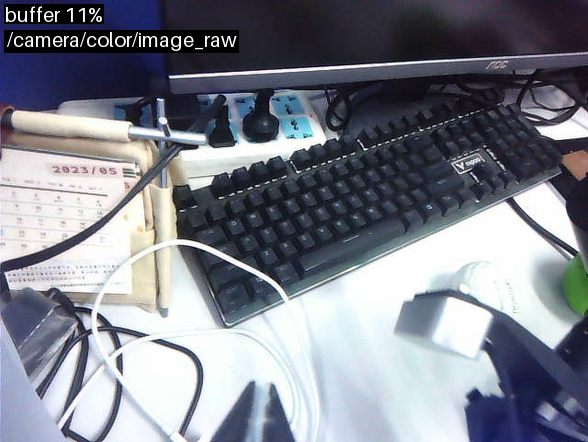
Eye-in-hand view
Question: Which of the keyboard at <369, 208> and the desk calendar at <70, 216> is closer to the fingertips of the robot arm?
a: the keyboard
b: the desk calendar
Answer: b

